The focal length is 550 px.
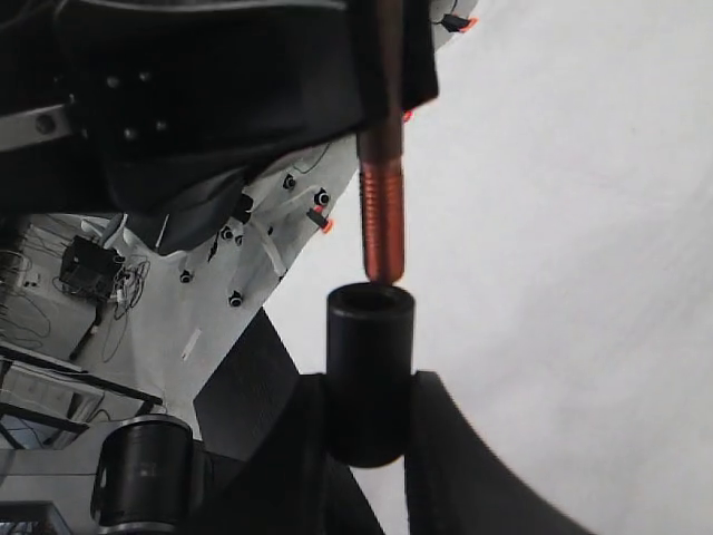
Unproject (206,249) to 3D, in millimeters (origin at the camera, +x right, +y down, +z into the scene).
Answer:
(-898, 21, 3207)

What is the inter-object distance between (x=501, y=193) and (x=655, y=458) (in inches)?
9.68

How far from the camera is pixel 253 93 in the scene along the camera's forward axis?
0.296 ft

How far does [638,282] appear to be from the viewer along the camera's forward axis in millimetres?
357

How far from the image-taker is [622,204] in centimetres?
39.2

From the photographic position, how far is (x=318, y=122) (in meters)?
0.087

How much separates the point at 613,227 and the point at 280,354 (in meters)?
0.389

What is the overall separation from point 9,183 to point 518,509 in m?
0.107

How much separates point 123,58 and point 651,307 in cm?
34.2

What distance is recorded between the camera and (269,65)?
0.087m

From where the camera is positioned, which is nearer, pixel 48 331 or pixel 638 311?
pixel 638 311

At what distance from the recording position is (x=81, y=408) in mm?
2893

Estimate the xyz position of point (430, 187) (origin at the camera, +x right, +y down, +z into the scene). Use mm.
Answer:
(72, -59, 562)

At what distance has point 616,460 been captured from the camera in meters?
0.318

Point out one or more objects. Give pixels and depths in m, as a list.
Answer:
- sleeve [370, 346]: 0.101 m

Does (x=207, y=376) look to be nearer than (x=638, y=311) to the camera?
No

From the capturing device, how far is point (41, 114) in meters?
0.101

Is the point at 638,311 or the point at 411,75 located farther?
the point at 638,311
